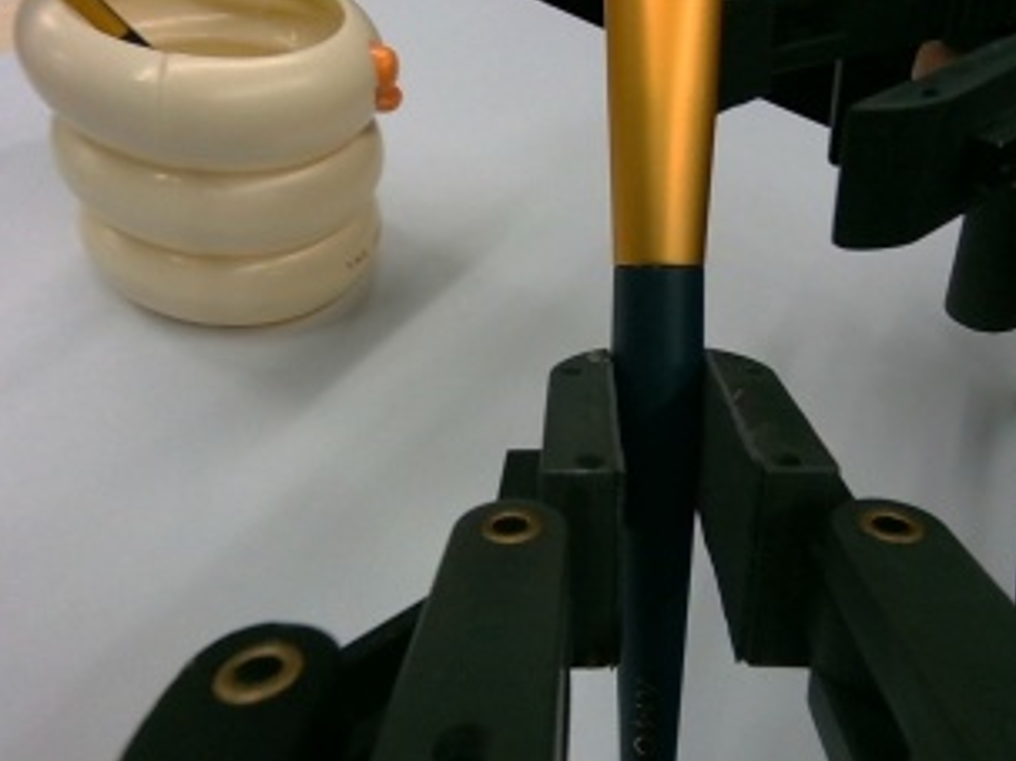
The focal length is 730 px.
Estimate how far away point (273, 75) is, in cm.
20.4
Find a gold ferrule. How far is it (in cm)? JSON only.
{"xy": [648, 152], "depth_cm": 8.4}
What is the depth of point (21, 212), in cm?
27.7
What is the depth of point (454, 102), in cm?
40.6
